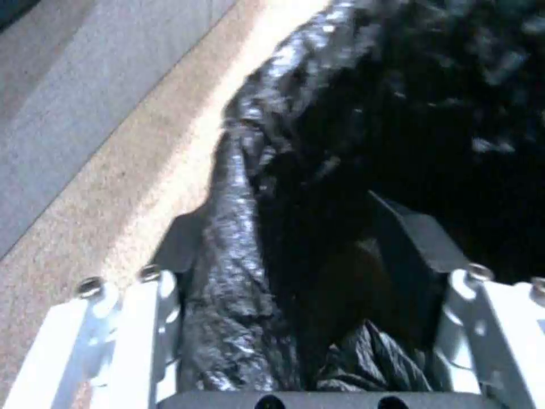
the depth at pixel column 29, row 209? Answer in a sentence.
Relative to the camera, pixel column 29, row 209 sits at a depth of 13.1 inches.
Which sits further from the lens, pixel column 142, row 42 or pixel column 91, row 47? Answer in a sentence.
Between pixel column 91, row 47 and pixel column 142, row 42, the more distant from the lens is pixel column 142, row 42.
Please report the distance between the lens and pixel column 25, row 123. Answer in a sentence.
Judging by eye, pixel column 25, row 123 is 11.5 inches from the camera.
